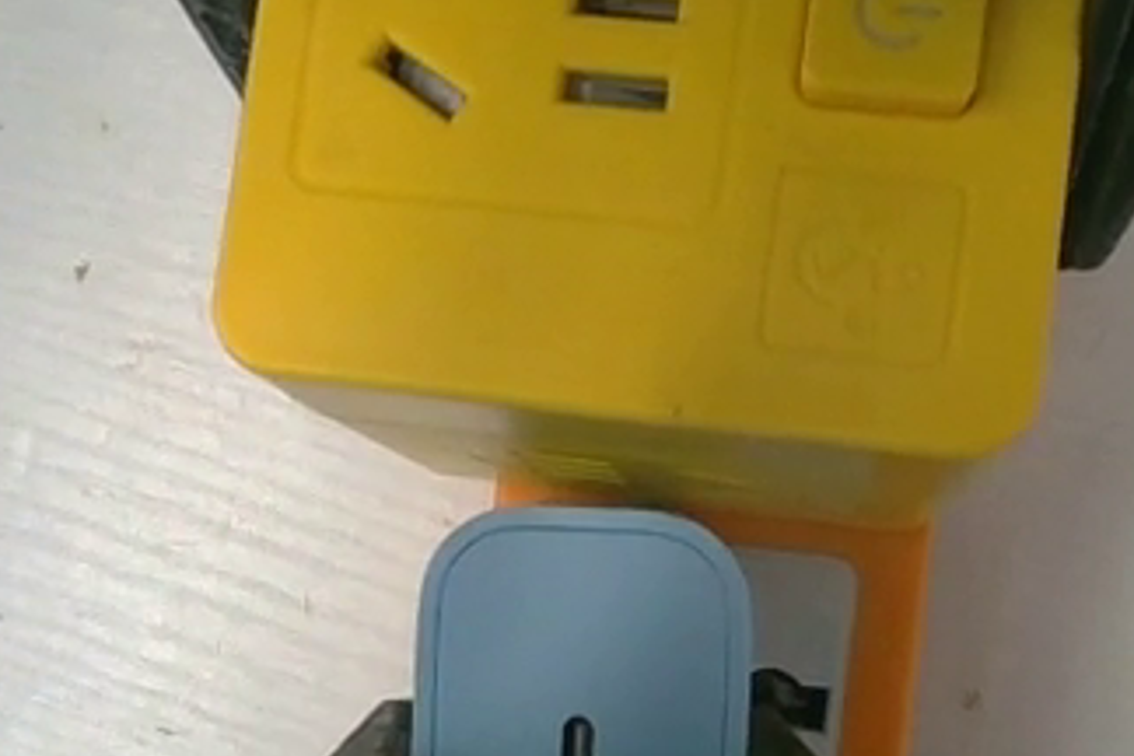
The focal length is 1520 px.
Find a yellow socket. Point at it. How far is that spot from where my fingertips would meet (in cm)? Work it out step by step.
Where the fingertips would meet: at (580, 737), depth ≈ 14.9 cm
Yellow socket: at (649, 54), depth ≈ 10.7 cm
Ahead = object depth − fingertip depth = 10.7 − 14.9 = -4.2 cm
Right of the fingertips ≈ 0.5 cm
Down from the fingertips ≈ -5.3 cm
Total distance = √(ahead² + right² + down²) = √((-4.2)² + 0.5² + (-5.3)²) = 6.8 cm
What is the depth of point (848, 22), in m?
0.105
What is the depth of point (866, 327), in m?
0.106
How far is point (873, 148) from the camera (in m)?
0.106
